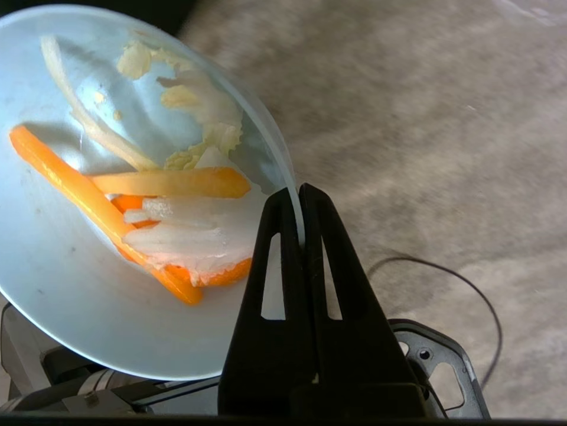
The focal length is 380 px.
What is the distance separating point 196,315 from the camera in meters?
0.149

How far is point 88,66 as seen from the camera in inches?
4.55

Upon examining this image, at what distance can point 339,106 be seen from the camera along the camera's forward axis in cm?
67.8

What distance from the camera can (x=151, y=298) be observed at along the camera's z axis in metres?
0.154

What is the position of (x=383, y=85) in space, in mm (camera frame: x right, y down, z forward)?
(172, -221, 665)

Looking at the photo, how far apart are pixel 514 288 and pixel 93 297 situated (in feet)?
3.087

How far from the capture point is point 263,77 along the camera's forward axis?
25.63 inches

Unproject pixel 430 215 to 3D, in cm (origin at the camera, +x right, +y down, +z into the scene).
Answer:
(29.5, 0.4, 77.6)

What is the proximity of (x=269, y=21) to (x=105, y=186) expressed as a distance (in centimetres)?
57.6

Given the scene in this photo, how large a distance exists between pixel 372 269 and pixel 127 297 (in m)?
0.726

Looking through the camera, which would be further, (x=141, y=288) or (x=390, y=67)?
(x=390, y=67)

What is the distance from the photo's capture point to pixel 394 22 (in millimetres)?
627

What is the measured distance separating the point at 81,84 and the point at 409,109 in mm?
650

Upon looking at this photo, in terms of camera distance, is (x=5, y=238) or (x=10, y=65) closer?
(x=10, y=65)

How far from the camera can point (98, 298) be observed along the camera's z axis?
5.80 inches

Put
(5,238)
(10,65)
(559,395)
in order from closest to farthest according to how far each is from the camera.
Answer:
(10,65)
(5,238)
(559,395)

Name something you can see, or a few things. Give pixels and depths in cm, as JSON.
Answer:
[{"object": "dish", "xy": [64, 248], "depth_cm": 14.6}]

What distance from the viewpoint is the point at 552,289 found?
2.855 ft
